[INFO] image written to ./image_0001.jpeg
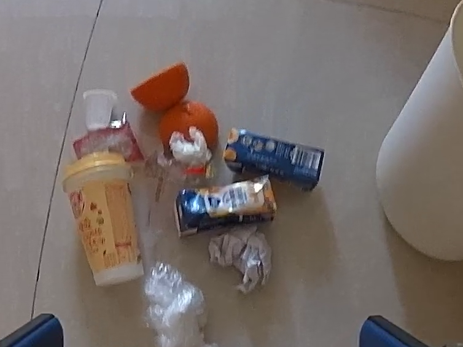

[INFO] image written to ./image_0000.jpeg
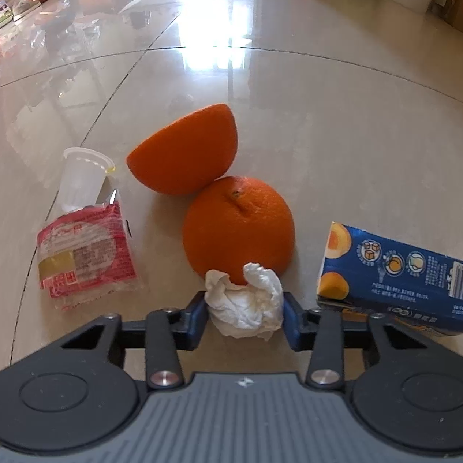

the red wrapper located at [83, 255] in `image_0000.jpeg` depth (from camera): 0.15 m.
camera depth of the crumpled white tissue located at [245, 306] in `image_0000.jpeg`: 0.13 m.
